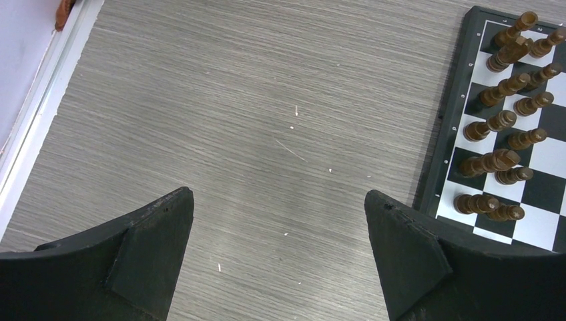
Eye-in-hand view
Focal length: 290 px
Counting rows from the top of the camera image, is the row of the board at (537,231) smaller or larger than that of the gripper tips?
larger
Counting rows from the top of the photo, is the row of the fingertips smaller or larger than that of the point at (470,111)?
larger
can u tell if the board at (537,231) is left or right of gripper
right
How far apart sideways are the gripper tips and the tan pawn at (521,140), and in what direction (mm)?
right: 203 millimeters
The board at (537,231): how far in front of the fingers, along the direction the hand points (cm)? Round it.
3 centimeters
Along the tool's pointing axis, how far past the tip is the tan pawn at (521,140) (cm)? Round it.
9 centimeters
